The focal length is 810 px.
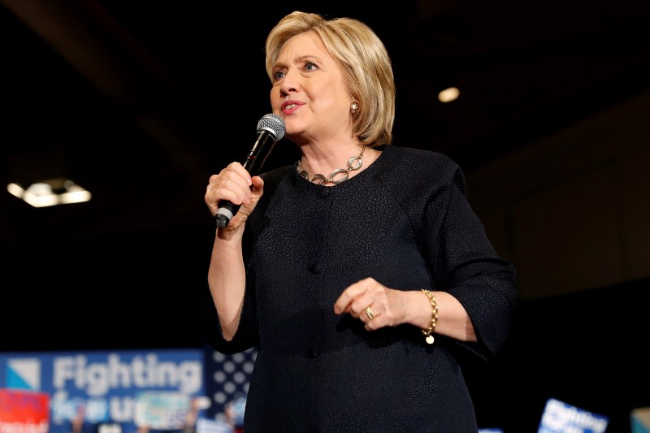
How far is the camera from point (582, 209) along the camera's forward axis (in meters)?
5.87

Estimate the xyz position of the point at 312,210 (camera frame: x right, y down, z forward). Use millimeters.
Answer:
(-21, -11, 1342)

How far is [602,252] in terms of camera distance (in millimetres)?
5695

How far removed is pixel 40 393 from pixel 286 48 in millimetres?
4829

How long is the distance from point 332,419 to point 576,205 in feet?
16.8

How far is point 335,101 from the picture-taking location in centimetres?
142

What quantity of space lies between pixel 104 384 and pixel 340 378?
4.84 m

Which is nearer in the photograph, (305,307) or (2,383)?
(305,307)

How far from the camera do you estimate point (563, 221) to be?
598 cm

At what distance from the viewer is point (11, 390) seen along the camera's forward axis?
563 cm

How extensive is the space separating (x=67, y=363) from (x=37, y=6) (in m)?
2.61

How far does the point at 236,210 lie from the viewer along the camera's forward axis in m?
1.22

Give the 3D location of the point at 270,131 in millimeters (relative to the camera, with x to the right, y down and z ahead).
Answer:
(-91, -141, 1344)

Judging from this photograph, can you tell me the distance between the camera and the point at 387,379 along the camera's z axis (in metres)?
1.16

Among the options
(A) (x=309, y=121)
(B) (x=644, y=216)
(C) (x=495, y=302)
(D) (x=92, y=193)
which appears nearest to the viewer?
(C) (x=495, y=302)

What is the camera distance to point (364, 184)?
1.33 m

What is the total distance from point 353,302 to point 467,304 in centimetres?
22

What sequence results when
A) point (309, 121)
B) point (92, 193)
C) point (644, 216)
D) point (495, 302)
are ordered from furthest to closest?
point (92, 193), point (644, 216), point (309, 121), point (495, 302)

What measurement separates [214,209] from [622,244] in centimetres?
486

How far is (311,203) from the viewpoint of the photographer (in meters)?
1.35

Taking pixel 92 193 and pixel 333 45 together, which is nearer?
pixel 333 45

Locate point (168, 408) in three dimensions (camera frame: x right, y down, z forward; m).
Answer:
(-1.08, 1.32, 5.58)
